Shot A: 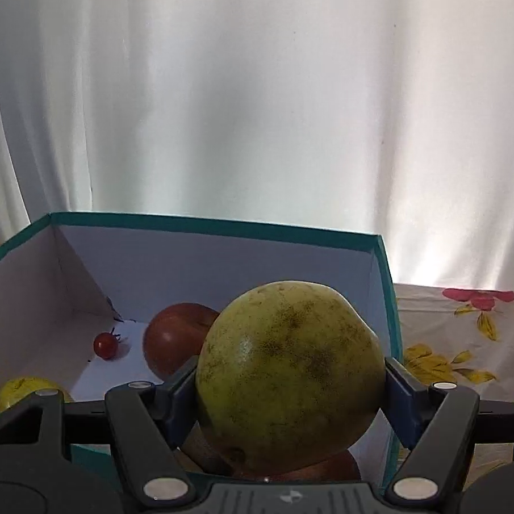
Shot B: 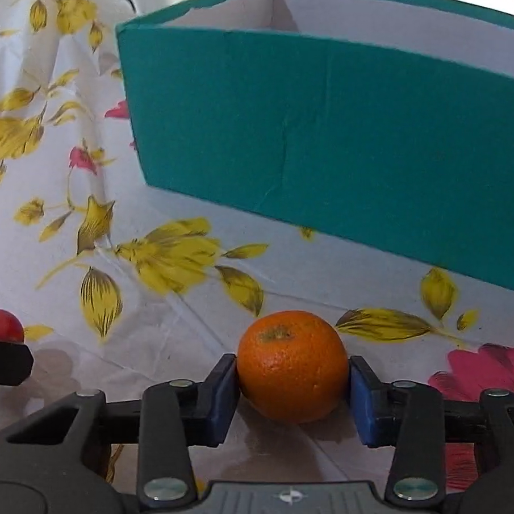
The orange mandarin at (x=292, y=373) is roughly 32 mm across.
